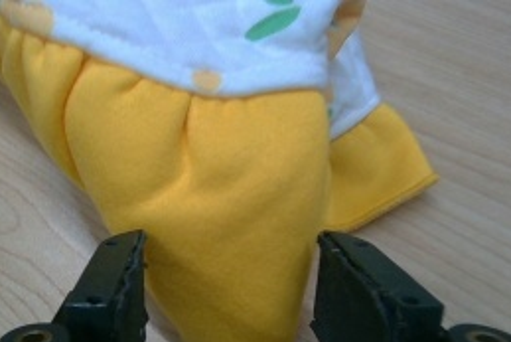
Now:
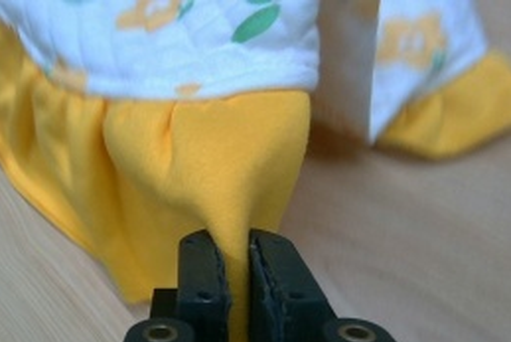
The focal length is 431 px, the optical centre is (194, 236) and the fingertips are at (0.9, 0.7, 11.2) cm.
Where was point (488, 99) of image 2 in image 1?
[381, 162]
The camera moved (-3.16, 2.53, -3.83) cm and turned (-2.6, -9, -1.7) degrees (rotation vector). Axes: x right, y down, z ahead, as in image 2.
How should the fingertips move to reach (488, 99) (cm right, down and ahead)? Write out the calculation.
Match in image 1: (381, 162)
Lens distortion: small
Corrected for the turn = (381, 162) rotated by (2.6, 9, 1.7) degrees = (473, 141)
Shift in y = 141 - 99 = 42 px
Pixels from centre = 141 - 236 = -95 px
Depth = (focal length × move down - pixels from centre × move ahead) / shift = (431 × 2.53 - (-95) × (-3.83)) / 42 = (1090.43 - 363.85) / 42 = 726.58 / 42 = 17.3 cm
Right of the camera = (x - centre x) × depth / focal length = (488 - 194) × 17.3 / 431 = 11.8 cm
Down from the camera = (y - centre y) × depth / focal length = (99 - 236) × 17.3 / 431 = -5.5 cm
From the fingertips = (right, down, depth) - fingertips = (11.8, -5.5, 17.3) - (0.9, 0.7, 11.2) = (10.9, -6.2, 6.1) cm
Between the fingers? no
